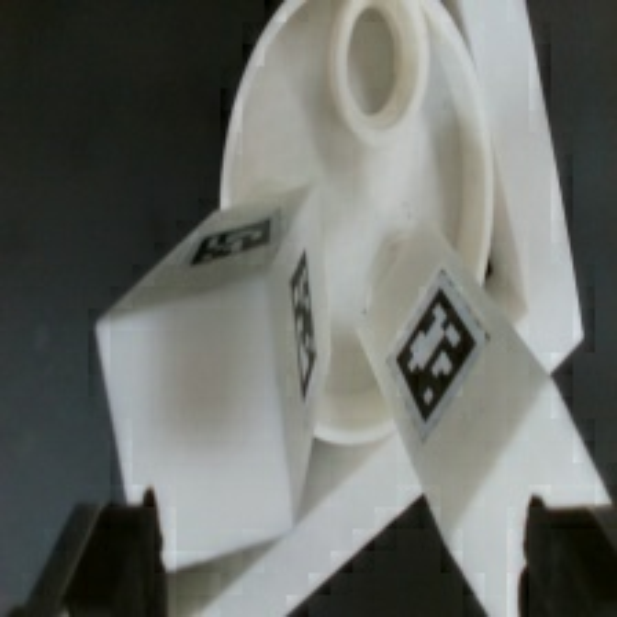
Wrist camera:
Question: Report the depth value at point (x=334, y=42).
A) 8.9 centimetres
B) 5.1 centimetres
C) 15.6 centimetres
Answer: C

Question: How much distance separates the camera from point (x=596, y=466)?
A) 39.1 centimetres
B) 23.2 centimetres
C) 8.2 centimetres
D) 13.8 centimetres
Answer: B

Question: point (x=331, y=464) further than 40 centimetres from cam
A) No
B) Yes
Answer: A

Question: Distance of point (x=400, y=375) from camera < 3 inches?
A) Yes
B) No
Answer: B

